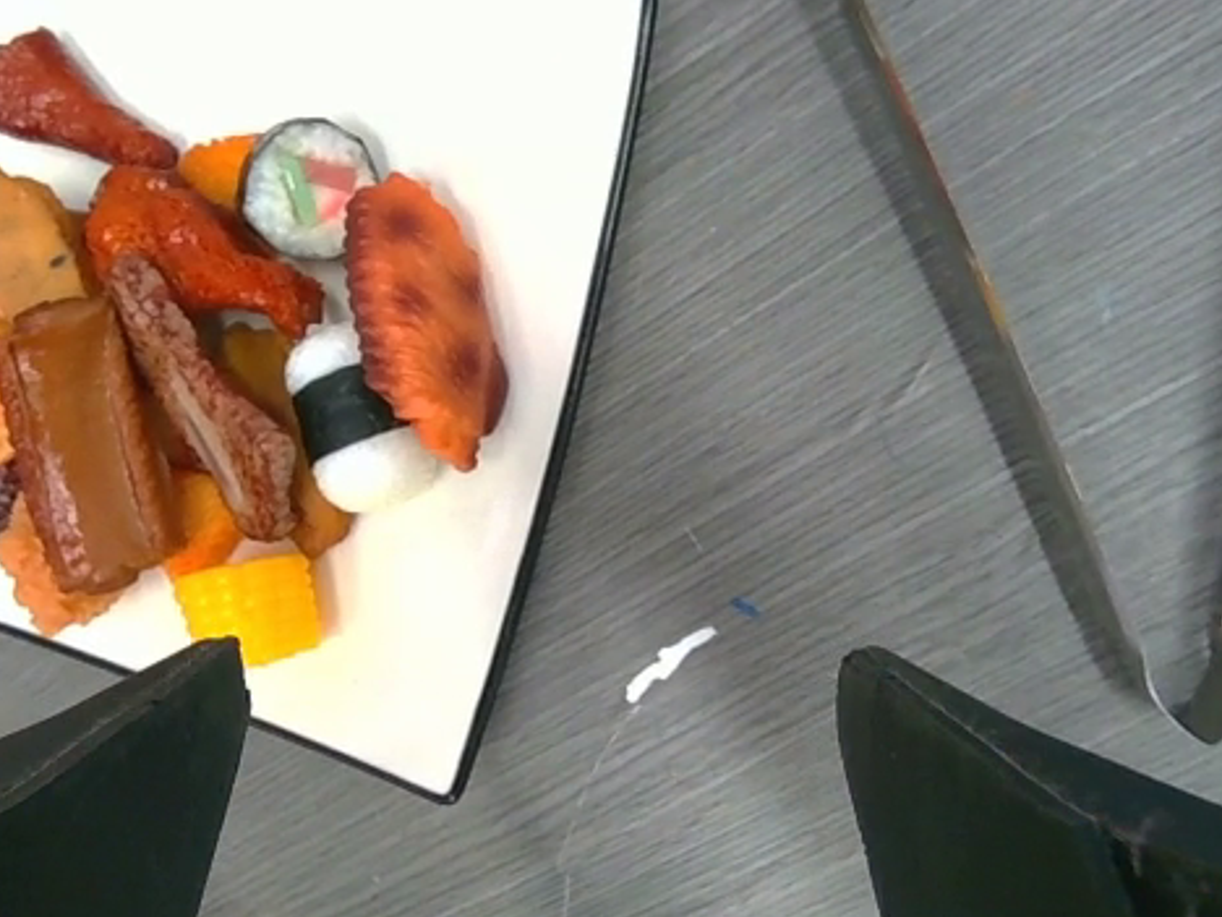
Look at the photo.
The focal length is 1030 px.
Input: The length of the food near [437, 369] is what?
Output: ~7.5cm.
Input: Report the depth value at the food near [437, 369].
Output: ~24.6cm.
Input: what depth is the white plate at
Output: ~26.1cm.
